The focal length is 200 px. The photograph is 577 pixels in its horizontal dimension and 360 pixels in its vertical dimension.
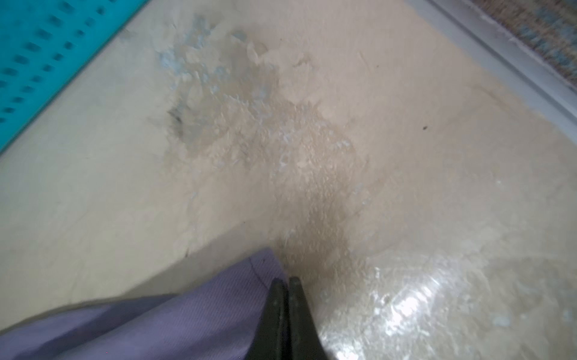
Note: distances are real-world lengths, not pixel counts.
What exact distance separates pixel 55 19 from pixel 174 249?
147mm

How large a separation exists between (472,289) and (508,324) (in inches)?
0.78

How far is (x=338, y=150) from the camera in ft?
0.379

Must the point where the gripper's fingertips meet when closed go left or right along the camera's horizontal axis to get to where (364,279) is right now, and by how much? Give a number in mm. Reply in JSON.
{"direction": "right", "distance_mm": 44}

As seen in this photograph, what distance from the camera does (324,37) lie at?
12.0 centimetres

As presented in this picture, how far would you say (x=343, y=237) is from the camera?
0.369 feet

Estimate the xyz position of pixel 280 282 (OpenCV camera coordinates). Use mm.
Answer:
(-2, 43, 90)

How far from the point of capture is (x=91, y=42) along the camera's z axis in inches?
5.58

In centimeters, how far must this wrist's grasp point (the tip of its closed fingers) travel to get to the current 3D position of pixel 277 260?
2.4

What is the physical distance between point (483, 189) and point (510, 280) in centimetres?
4.2

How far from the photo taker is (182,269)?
0.432 ft

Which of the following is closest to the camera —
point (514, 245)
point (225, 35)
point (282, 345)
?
point (282, 345)

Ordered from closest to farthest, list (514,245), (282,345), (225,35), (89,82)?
(282,345) < (514,245) < (225,35) < (89,82)

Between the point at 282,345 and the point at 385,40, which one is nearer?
the point at 282,345

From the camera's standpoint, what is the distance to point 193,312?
11.7 centimetres

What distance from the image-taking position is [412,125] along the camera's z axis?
0.109 meters

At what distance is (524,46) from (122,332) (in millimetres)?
318

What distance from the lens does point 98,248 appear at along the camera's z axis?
14.6 centimetres

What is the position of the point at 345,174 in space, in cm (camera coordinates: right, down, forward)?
(3.4, -0.1, 11.4)

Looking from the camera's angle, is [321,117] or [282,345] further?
[321,117]

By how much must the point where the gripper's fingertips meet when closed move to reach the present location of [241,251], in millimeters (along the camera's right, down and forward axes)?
(-26, -8, 30)

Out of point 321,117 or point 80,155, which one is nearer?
point 321,117

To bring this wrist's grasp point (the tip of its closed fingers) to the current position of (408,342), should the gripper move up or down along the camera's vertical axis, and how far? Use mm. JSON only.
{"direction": "down", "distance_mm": 29}

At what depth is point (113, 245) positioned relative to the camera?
143mm

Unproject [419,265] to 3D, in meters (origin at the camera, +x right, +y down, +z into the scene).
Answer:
(0.069, 0.043, 0.105)

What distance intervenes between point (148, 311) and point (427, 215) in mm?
171

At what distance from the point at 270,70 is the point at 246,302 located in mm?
130
